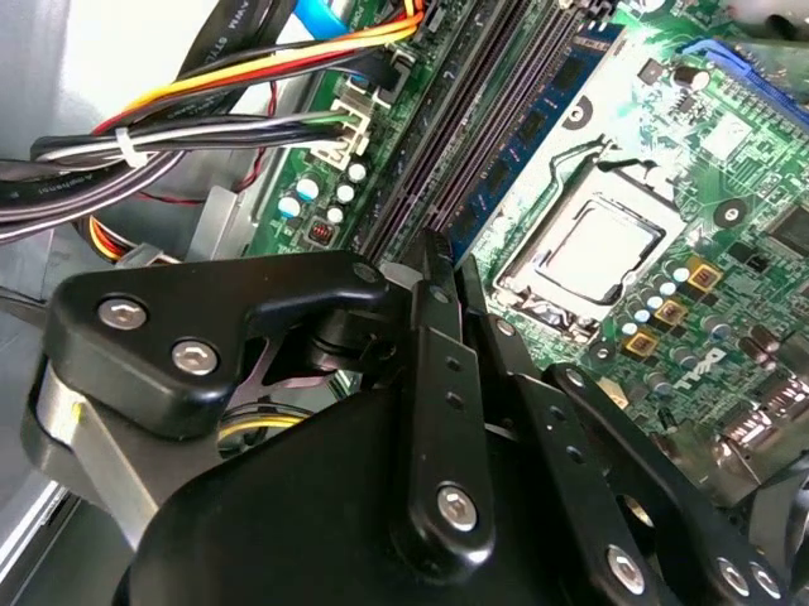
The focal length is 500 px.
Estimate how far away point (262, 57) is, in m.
0.115
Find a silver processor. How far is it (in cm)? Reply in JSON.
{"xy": [594, 253], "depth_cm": 19.0}
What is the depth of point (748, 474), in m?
0.211
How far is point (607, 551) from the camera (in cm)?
6.9
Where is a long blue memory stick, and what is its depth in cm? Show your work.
Pixel: (525, 144)
Opposite edges: (451, 243), (606, 25)
Size in the image = sqrt((606 - 451)^2 + (243 - 25)^2) = 267 px
Real size ≈ 7.9 cm
Distance from the camera = focal length * real size / size in the image = 500 * 7.9 / 267 = 14.8 cm
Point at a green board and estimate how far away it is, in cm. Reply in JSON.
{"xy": [708, 177], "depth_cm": 18.0}
